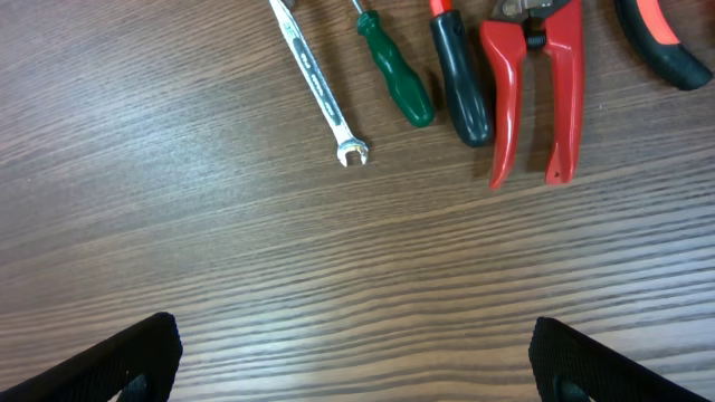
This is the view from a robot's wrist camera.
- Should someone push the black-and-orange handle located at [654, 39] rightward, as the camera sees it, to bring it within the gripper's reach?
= no
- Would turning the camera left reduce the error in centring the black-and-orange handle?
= no
